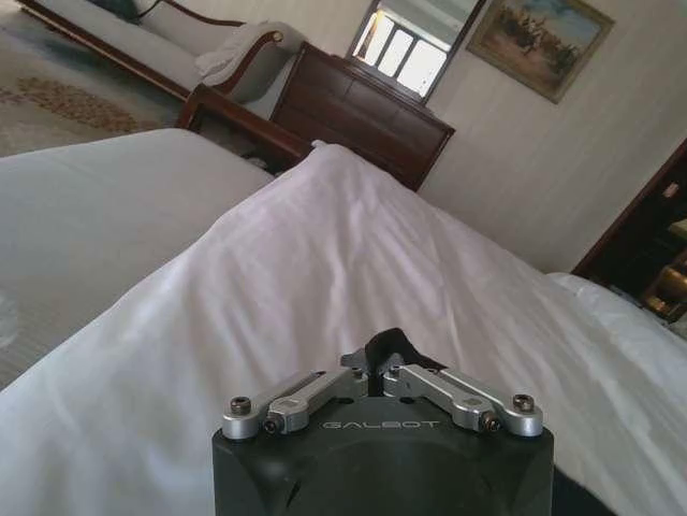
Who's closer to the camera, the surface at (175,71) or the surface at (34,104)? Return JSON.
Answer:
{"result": "surface at (34,104)"}
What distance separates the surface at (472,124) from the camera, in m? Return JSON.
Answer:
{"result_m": 3.22}
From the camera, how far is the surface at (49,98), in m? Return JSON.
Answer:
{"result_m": 2.18}
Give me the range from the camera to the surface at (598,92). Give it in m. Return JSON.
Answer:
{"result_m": 3.05}
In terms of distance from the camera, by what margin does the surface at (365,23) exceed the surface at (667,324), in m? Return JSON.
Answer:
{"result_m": 0.93}
